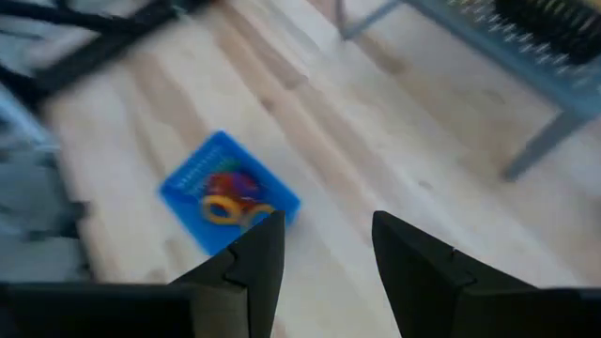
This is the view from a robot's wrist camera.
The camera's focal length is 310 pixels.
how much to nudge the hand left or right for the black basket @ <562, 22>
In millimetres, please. Looks like 191 millimetres to the right.
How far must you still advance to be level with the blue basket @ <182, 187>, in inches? 10.9 inches from the fingertips.
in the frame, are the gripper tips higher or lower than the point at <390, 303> In the frame, the gripper tips appear higher than the point at <390, 303>.
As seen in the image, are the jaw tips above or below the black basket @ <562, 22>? The jaw tips appear below the black basket @ <562, 22> in the image.
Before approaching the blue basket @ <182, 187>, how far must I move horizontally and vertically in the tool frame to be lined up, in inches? You'd move 6.7 inches to the left and 4.3 inches down.
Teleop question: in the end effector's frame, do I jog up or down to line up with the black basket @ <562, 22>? You'd move up.
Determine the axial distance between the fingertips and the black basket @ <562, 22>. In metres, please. That'd be 0.166 metres.
